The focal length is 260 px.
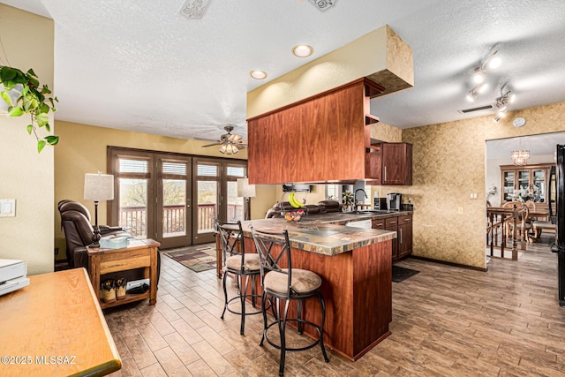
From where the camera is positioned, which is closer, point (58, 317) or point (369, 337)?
point (58, 317)

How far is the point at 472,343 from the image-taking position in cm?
235

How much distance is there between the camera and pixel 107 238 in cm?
299

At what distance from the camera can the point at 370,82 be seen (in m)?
2.34

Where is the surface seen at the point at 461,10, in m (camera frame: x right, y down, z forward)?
(1.29, -1.29, 1.91)

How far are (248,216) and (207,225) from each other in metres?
1.18

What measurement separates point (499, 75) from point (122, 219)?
22.3 feet

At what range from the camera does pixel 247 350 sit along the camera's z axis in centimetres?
225

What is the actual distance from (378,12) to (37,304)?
2.63m

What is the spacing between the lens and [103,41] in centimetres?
231

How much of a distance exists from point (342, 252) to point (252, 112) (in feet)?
7.39

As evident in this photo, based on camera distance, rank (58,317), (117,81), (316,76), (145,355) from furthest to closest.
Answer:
(117,81) → (316,76) → (145,355) → (58,317)

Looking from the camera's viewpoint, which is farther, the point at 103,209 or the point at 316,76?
the point at 103,209

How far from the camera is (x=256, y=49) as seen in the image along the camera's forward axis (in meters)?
2.46

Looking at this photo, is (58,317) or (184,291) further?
(184,291)

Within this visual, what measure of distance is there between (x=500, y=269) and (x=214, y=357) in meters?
4.98

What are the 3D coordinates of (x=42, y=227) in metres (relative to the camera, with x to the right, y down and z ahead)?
(-1.58, 0.26, 1.74)

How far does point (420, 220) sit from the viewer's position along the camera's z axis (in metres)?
5.40

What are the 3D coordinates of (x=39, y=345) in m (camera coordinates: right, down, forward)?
(-0.79, 0.51, 0.86)

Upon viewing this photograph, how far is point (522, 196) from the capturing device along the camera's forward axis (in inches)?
293

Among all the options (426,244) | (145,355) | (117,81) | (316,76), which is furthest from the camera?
(426,244)

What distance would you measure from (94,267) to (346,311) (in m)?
2.60

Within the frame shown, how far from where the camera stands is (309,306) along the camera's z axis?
8.13 ft
